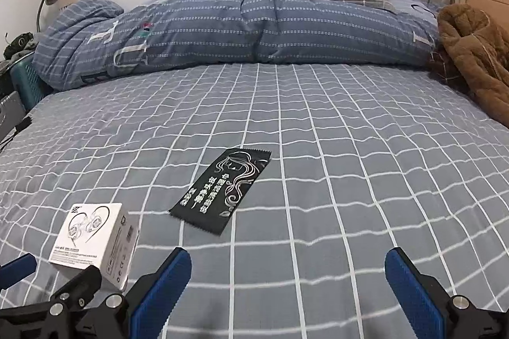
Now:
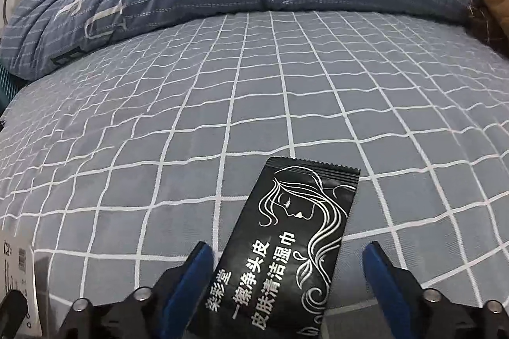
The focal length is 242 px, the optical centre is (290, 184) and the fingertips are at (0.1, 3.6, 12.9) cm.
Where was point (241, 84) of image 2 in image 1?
[224, 115]
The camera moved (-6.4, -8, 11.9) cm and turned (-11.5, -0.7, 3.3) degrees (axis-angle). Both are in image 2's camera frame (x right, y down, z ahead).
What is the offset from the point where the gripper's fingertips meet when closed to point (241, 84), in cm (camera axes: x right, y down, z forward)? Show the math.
Match in image 1: (224, 115)
Lens distortion: too large to triangulate
Depth: about 23.3 cm
Right of the camera: about -5.0 cm
Down from the camera: about -10.5 cm
Offset = (right, down, depth) - fingertips = (-5.0, -10.5, 23.3) - (0.1, 3.6, 12.9) = (-5.1, -14.1, 10.4) cm
Between the fingers? no
